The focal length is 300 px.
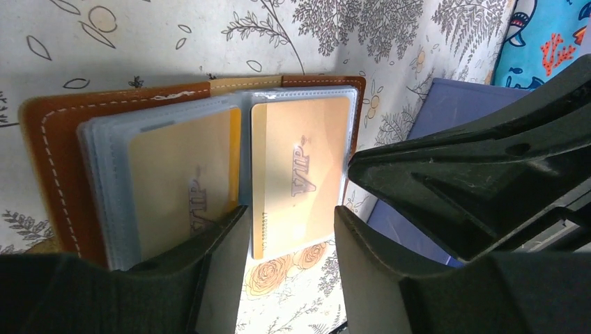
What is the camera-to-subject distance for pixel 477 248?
151 millimetres

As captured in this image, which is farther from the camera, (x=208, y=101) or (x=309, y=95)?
(x=309, y=95)

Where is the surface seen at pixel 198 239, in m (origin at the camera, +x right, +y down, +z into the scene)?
(-0.032, 0.022, 0.096)

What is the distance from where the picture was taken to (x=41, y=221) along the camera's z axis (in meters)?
0.099

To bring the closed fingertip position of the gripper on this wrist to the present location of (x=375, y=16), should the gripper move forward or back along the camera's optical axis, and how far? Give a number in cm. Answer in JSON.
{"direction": "forward", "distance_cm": 2.7}

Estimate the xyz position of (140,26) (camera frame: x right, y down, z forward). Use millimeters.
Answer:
(-52, -48, 98)

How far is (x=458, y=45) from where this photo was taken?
0.871 ft

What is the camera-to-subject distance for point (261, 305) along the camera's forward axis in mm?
204

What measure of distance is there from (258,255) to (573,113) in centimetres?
15.4

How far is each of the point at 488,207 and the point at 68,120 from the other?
0.571 ft

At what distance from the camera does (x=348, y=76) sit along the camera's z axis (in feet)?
0.583

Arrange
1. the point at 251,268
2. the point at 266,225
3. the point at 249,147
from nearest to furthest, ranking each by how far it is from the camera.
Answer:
the point at 249,147
the point at 266,225
the point at 251,268

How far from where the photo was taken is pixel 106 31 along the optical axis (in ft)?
0.304

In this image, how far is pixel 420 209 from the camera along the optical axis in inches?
6.44

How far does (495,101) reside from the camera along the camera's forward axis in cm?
21.3

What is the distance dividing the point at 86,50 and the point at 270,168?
8.2cm

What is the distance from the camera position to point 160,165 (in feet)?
0.328

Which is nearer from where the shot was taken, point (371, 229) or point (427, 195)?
point (371, 229)

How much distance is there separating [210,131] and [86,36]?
4.7 cm

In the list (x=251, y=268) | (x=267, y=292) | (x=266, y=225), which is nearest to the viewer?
(x=266, y=225)

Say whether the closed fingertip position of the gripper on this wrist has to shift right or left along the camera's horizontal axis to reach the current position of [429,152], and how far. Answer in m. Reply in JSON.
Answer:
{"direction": "right", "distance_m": 0.068}

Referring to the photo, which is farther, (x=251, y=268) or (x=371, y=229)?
(x=251, y=268)

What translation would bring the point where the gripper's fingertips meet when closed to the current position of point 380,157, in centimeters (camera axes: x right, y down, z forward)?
(4.7, -2.5, 1.0)

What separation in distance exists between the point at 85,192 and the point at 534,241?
7.09 inches

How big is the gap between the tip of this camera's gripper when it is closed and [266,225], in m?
0.018

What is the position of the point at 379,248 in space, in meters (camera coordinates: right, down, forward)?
(0.025, 0.023, 0.089)

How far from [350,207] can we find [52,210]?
0.189m
